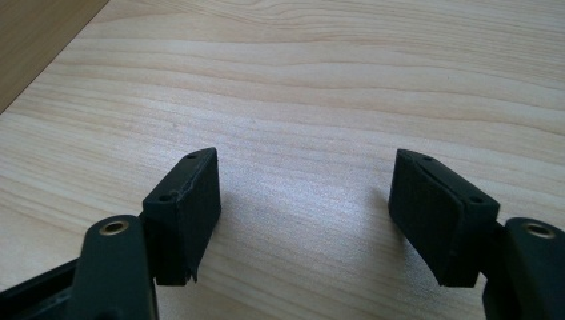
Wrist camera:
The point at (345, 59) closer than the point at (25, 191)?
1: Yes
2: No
2
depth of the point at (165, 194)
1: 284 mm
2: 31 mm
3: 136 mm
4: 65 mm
4
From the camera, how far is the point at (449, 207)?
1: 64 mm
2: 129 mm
1
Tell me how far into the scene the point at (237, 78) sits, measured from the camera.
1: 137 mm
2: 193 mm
1
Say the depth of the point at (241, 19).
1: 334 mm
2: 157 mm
2
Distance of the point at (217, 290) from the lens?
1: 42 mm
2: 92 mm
2
